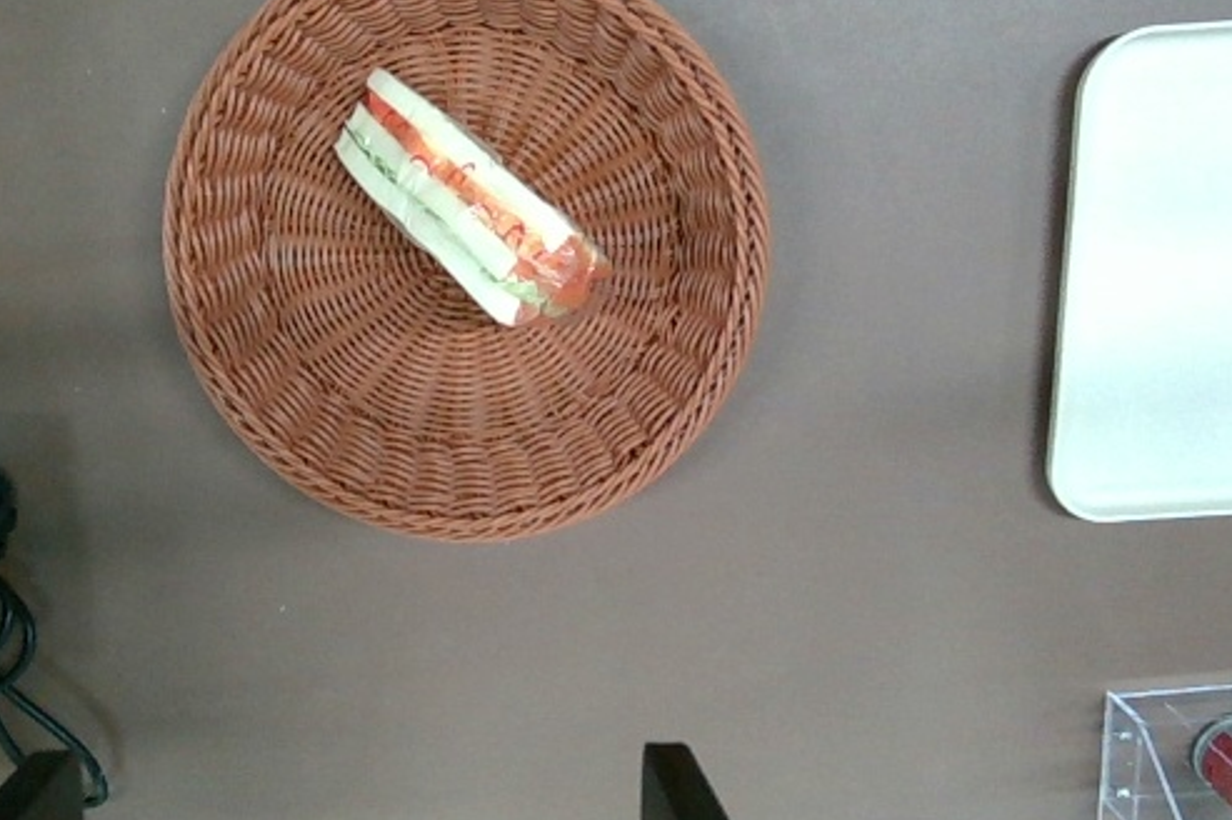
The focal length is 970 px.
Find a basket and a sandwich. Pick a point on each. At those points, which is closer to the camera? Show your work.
Basket: pixel (348, 416), depth: about 52.3 cm
Sandwich: pixel (466, 201), depth: about 41.2 cm
Comparison: 41.2 < 52.3
Answer: sandwich
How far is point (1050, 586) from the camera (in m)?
0.563
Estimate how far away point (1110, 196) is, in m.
0.506
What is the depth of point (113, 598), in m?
0.577
